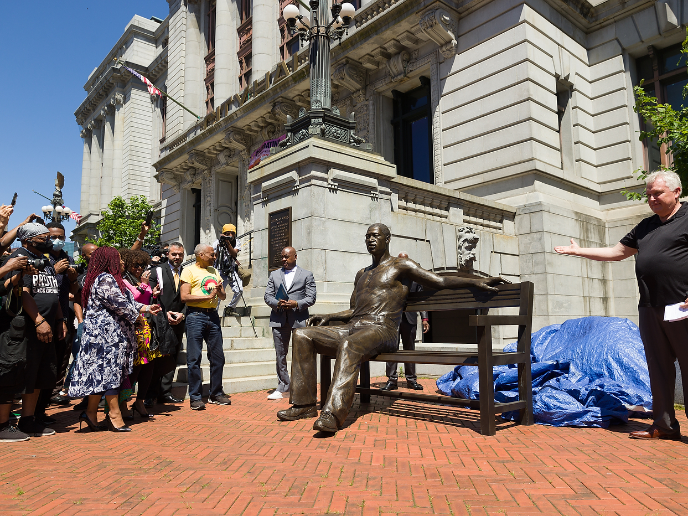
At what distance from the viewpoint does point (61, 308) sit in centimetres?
597

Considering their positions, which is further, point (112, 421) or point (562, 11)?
point (562, 11)

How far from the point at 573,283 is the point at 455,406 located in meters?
8.93

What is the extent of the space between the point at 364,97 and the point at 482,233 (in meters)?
8.86

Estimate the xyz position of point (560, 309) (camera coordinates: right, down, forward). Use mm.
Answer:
(5638, 1333, 13043)

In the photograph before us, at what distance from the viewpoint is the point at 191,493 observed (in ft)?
10.6

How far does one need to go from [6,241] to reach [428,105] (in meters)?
15.0

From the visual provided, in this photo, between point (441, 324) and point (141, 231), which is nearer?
point (141, 231)

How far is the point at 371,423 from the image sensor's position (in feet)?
17.6

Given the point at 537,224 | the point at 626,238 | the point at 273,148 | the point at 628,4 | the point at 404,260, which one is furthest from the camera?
the point at 628,4

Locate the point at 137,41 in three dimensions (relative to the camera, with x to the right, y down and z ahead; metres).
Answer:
(-18.04, -18.91, 44.75)

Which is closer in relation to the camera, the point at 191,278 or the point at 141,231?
the point at 191,278

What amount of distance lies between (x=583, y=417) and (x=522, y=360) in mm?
846

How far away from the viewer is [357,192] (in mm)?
9778

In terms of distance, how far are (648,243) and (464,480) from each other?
112 inches

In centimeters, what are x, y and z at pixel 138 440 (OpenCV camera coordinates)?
(-195, 173, 486)

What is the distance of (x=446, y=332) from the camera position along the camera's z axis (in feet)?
48.8

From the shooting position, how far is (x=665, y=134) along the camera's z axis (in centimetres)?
1557

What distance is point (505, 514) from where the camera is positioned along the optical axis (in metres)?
2.80

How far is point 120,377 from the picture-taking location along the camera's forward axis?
5.40 metres

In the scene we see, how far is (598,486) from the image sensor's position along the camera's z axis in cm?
322

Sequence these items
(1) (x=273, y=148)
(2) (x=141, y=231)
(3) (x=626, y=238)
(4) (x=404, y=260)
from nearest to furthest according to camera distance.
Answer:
(3) (x=626, y=238) → (4) (x=404, y=260) → (2) (x=141, y=231) → (1) (x=273, y=148)

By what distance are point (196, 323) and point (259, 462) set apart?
3091 millimetres
